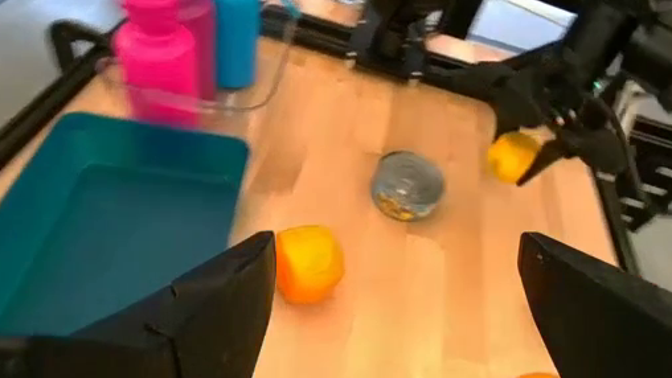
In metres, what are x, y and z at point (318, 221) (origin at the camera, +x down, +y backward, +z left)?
(0.037, -0.497, 0.020)

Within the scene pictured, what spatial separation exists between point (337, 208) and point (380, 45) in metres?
0.314

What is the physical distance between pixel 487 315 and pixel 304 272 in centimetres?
20.8

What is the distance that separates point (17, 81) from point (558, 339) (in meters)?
2.140

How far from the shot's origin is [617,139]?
0.400m

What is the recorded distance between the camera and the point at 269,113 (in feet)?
1.960

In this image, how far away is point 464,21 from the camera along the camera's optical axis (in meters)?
1.105

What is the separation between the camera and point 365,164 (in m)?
0.572

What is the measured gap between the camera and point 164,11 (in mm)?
397

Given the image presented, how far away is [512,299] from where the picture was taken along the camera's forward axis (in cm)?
47.9

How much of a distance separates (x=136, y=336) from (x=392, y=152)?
509mm

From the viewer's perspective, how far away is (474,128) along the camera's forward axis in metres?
0.669

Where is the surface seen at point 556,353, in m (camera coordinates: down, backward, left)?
(0.035, -0.089, -0.047)

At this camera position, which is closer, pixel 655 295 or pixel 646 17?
pixel 655 295

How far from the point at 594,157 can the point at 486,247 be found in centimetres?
16.8

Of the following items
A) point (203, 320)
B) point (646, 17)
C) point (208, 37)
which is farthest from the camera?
point (208, 37)

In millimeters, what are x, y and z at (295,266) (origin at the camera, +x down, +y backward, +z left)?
(73, -411, 38)

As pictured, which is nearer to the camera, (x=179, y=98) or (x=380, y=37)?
(x=179, y=98)

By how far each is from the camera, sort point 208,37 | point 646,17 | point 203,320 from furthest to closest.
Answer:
point 208,37
point 646,17
point 203,320

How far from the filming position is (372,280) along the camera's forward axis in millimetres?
462

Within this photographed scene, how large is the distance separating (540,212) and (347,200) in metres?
0.277

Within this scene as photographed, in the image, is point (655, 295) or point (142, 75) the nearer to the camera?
point (655, 295)

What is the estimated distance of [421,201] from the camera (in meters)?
0.515
